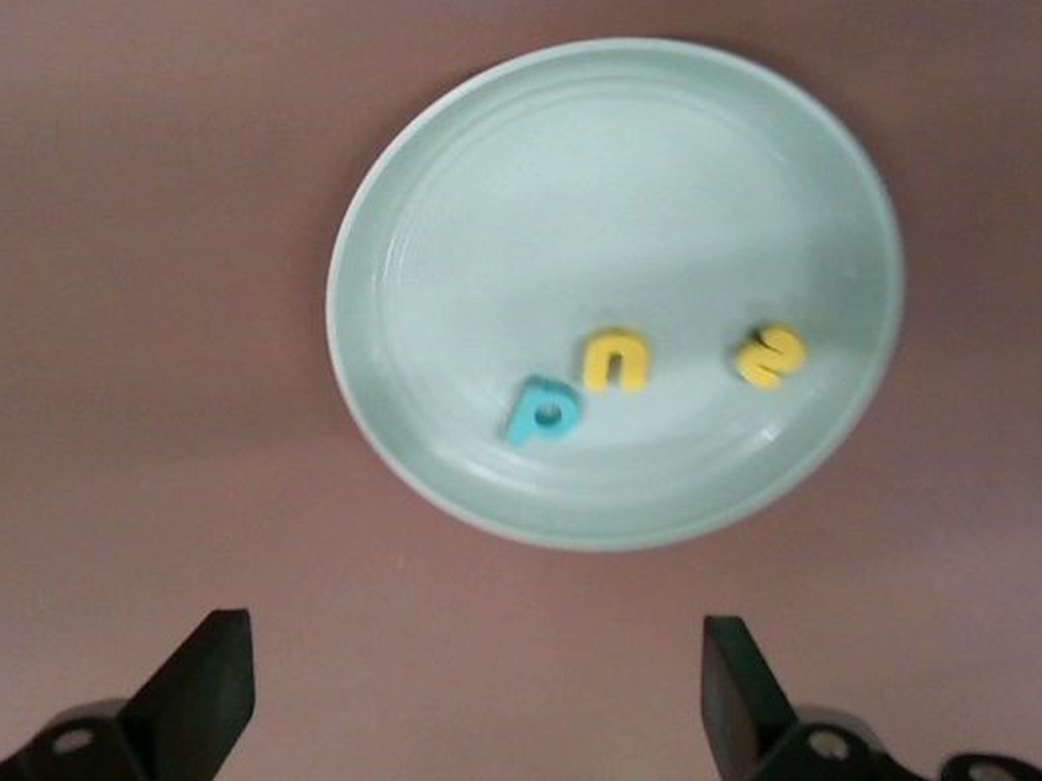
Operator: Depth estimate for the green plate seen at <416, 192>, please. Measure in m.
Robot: Approximately 0.257 metres
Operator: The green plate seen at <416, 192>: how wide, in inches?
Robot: Approximately 7.6 inches
